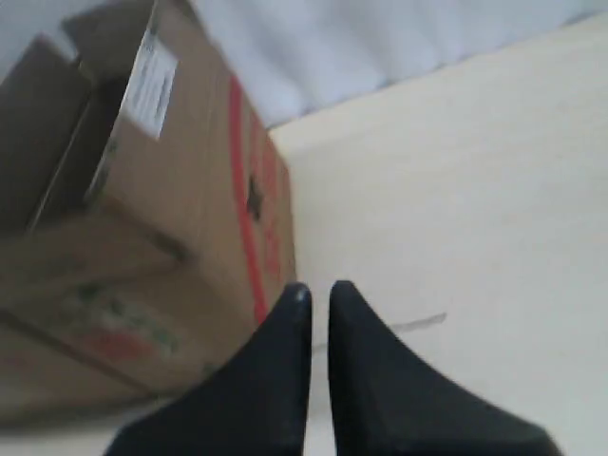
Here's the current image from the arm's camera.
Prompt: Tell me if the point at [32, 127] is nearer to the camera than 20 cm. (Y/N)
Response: N

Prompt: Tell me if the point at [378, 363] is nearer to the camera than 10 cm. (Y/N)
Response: Y

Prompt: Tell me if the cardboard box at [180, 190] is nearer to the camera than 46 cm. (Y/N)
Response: Y

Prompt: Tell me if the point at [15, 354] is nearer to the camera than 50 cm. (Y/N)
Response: Y

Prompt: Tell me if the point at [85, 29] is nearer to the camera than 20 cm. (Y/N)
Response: N

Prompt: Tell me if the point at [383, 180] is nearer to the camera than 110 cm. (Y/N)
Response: Y

